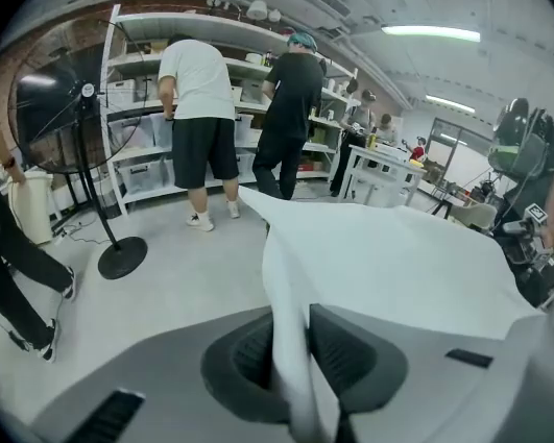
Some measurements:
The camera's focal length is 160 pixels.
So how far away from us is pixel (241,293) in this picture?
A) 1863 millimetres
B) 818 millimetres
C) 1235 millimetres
B
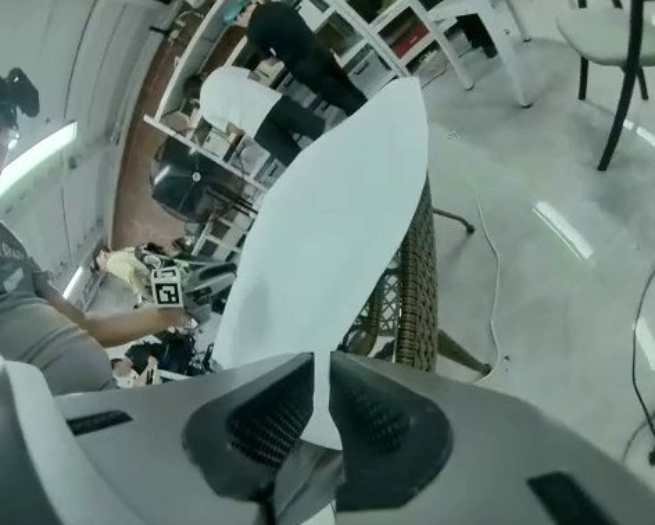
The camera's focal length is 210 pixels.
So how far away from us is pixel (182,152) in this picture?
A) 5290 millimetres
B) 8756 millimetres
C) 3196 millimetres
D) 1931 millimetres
D
